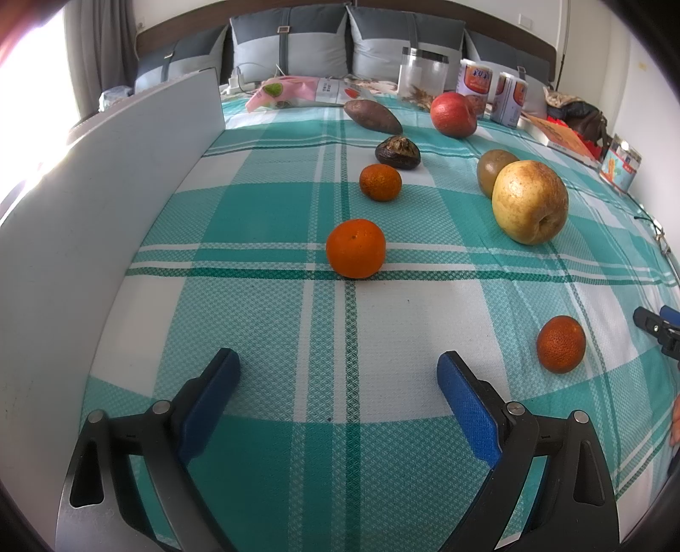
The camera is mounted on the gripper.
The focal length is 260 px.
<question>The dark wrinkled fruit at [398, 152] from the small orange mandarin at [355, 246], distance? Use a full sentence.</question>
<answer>From the dark wrinkled fruit at [398, 152] to the small orange mandarin at [355, 246] it is 0.132 m.</answer>
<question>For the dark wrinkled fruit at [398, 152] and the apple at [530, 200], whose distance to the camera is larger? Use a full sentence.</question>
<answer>From the camera's viewpoint, the farther of the dark wrinkled fruit at [398, 152] and the apple at [530, 200] is the dark wrinkled fruit.</answer>
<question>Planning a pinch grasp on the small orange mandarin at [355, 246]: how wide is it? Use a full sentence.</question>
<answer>The width of the small orange mandarin at [355, 246] is 0.031 m.</answer>
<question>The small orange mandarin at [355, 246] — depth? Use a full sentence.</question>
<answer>From the viewpoint of this photo, the small orange mandarin at [355, 246] is 0.132 m away.</answer>
